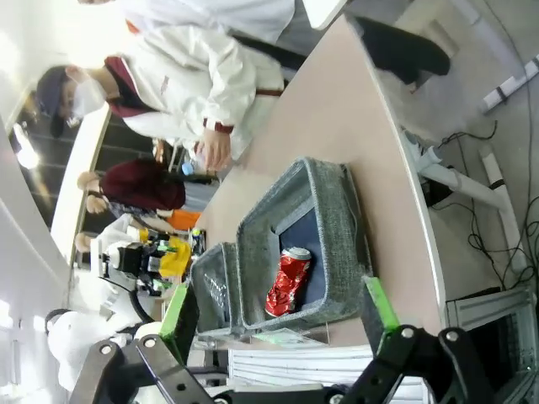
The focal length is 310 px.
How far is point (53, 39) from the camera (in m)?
2.952
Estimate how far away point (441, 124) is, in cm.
114.5
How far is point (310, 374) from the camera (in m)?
0.693
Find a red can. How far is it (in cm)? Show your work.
Location: (295, 263)
Edge pixels: (276, 278), (301, 286)
Apparent size = √((301 − 276)² + (286 − 278)²) = 26 px
Actual size ≈ 4.5 cm
Depth = focal length × actual size ÷ apparent size = 310 × 4.5 ÷ 26 = 53.7 cm
